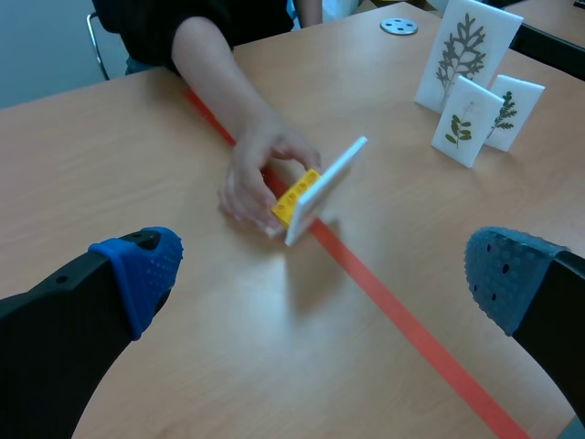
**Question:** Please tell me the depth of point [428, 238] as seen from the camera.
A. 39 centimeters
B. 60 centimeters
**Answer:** A.

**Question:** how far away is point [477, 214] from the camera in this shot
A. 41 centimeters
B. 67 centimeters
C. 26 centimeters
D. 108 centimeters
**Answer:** A.

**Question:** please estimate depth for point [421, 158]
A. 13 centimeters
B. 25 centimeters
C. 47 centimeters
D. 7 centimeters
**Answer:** C.

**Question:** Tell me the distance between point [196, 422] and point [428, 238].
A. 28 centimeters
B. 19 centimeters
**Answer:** A.

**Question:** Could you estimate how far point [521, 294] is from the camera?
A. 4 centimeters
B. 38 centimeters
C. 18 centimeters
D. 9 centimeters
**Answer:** D.

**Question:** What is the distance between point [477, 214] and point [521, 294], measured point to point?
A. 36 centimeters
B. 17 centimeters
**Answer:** A.

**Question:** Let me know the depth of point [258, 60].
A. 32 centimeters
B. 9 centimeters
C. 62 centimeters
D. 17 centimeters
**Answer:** C.

